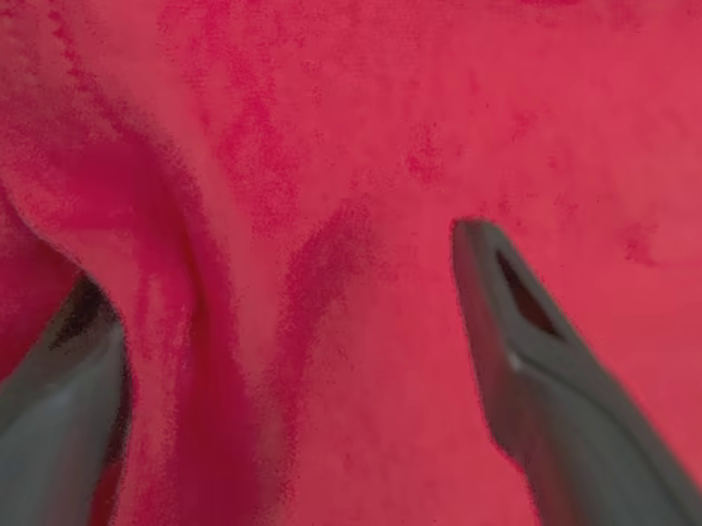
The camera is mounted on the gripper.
Less than 50 mm between the lens and the red garment located at <489, 23>?
nope
Less than 230 mm between the lens and the spot at <26, 143>?
yep
Less than 39 mm between the lens and the spot at <113, 8>?
nope
